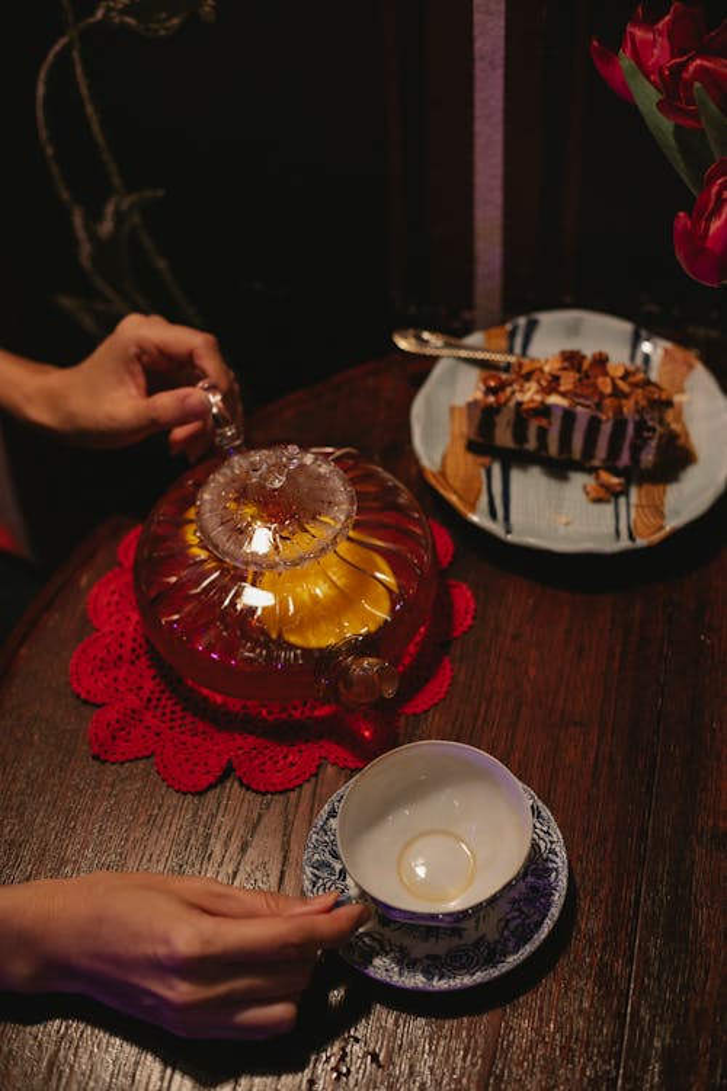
**How wide must the gripper open to fit around the glass teapot at [285, 573] in cm? Number only.**
15.7

**Set the gripper width for the red crochet doily at [239, 723]: how wide is it in cm? Number only.**
19.3

**Quick one: depth of the glass teapot at [285, 573] in cm? Number only.**
79.3

**How wide must the gripper open to fit around the blue and white saucer at [460, 941] in cm? Number only.**
11.9

**How broad is the white teacup at [434, 831] in cm? Number only.**
9.4

**How much is the width of the teapot lid at [275, 508] in cm? Number only.**
8.5

**Compute the real length of the slice of cake at [572, 412]. Give it in cm. Number only.**
11.9

